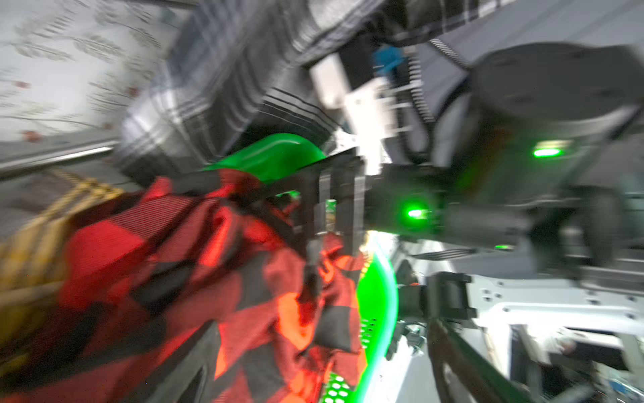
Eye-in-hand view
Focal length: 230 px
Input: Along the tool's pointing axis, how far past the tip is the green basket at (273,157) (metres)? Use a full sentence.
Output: The gripper's remaining advance to be level with the green basket at (273,157) is 0.189 metres.
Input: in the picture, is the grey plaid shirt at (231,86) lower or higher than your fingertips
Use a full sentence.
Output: In the picture, the grey plaid shirt at (231,86) appears higher than the fingertips.
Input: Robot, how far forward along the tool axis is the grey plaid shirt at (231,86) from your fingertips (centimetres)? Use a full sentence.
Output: In the gripper's forward direction, the gap from the tips to the grey plaid shirt at (231,86) measures 10.9 centimetres.
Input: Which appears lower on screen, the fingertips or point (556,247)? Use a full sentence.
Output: The fingertips are lower in the picture.
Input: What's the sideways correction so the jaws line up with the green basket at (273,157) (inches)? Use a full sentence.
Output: The lateral move that lines the hand up with the green basket at (273,157) is 2.1 inches to the left.
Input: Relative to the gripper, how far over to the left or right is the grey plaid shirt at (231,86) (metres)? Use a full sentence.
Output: The arm's lateral step to align the jaws with the grey plaid shirt at (231,86) is 0.062 metres to the left.
